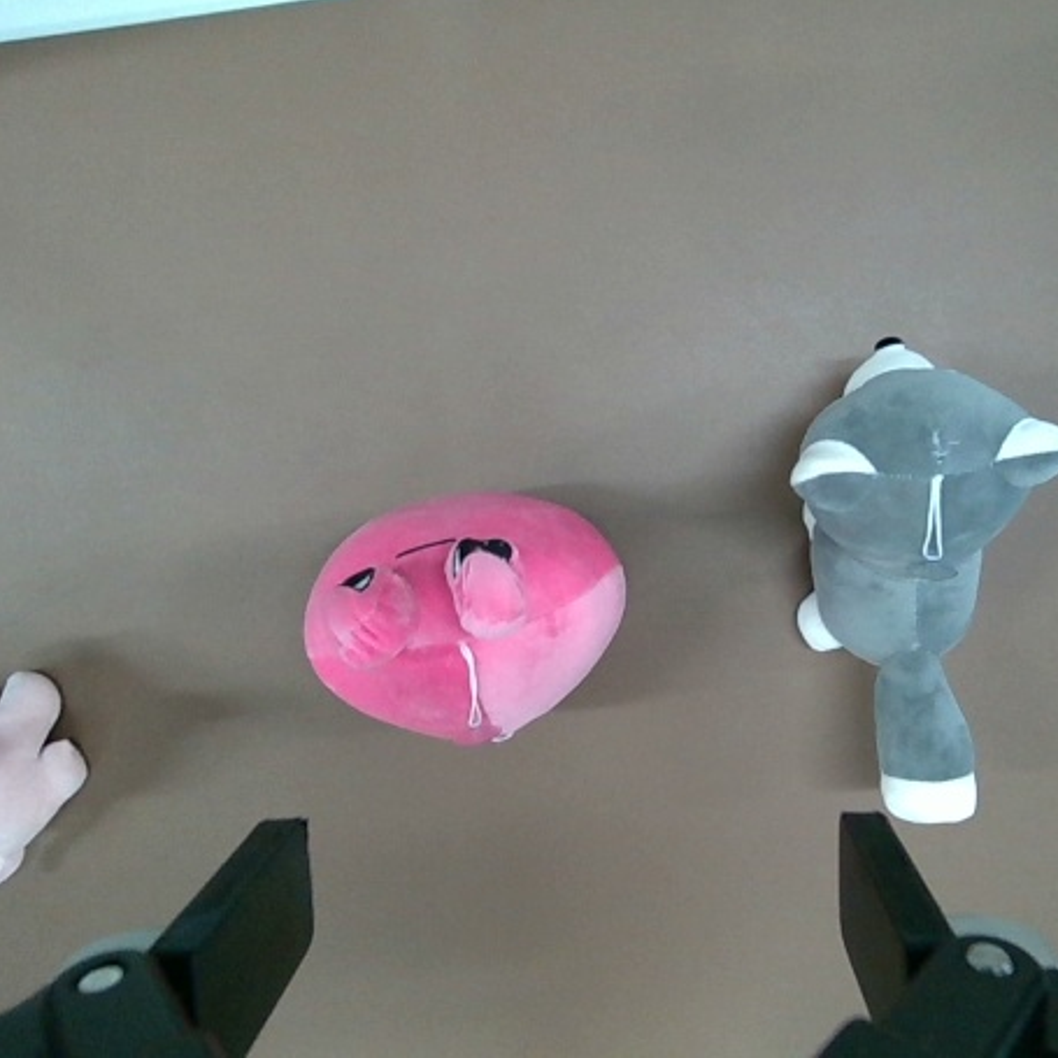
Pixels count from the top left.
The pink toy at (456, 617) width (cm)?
Around 16.4 centimetres
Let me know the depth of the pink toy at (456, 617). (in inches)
Around 18.5 inches
